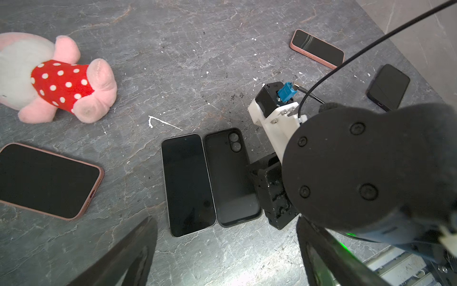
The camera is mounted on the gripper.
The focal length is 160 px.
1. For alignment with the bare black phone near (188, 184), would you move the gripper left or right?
Left
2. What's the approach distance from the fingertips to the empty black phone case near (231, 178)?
6.2 inches
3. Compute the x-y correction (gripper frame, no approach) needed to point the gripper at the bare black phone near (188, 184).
2.6 inches to the left, 3.8 inches down
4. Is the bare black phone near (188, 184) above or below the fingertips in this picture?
Above
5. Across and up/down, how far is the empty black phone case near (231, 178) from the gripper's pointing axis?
0.2 inches to the right, 3.9 inches down
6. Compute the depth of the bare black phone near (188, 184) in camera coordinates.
10.5 inches
